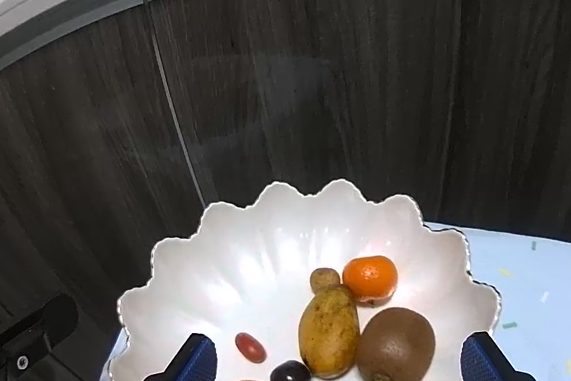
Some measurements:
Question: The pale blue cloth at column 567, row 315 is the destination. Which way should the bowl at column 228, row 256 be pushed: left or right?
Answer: right

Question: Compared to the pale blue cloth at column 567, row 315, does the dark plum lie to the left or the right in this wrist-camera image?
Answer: left

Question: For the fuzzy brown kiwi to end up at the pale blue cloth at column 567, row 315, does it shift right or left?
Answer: right

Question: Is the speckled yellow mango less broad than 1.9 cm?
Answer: no

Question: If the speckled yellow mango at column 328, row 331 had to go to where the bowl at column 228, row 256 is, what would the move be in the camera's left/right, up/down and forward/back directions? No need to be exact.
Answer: 9 cm to the left, 5 cm up and 7 cm forward

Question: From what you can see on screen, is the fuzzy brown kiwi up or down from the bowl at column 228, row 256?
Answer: down

